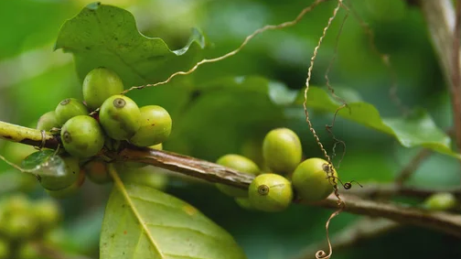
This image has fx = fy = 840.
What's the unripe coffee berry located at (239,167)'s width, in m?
0.013 metres wide.
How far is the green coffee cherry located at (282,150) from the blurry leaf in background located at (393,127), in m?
~0.051 metres
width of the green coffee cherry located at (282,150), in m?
It's about 0.012 metres across.
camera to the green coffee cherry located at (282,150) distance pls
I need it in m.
It's 0.259 metres away.
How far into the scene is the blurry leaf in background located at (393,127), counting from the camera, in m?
Estimated at 0.287 metres.
